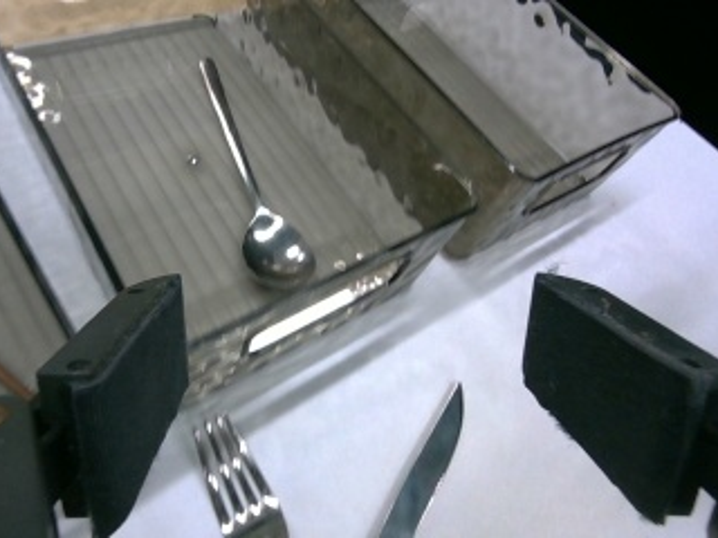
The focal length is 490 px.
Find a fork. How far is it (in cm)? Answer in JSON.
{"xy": [247, 509], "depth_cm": 20.1}
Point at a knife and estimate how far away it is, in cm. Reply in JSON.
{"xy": [431, 460], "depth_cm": 22.8}
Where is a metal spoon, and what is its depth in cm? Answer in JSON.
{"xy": [277, 252], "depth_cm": 24.9}
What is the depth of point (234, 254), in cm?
26.2
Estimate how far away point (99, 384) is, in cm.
6.5
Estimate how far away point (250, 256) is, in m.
0.25
